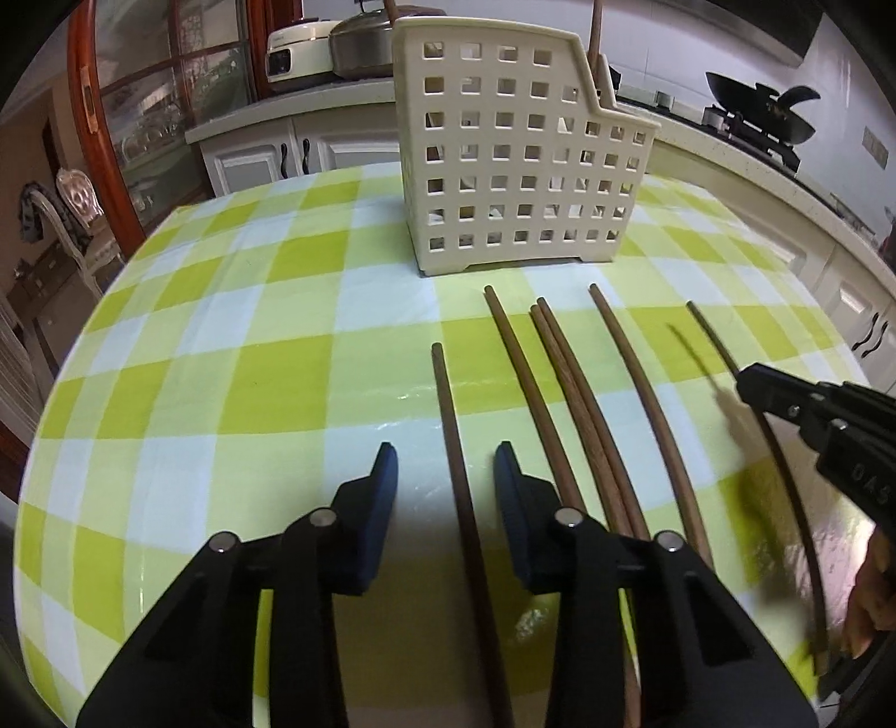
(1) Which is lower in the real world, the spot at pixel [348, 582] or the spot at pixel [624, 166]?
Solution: The spot at pixel [348, 582] is lower.
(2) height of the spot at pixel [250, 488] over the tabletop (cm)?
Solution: Its height is 0.0 cm.
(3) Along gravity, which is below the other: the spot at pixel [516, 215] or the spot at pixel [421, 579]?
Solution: It's the spot at pixel [421, 579].
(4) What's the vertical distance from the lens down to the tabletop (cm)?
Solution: The camera is at 12.6 cm.
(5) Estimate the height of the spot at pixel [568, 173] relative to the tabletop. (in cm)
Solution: Its height is 6.7 cm.
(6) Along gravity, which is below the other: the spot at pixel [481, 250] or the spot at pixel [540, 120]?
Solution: The spot at pixel [481, 250] is lower.
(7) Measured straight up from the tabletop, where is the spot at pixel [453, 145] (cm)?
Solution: It's 8.2 cm up.
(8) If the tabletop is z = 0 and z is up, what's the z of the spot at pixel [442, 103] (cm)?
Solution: Its height is 10.5 cm.
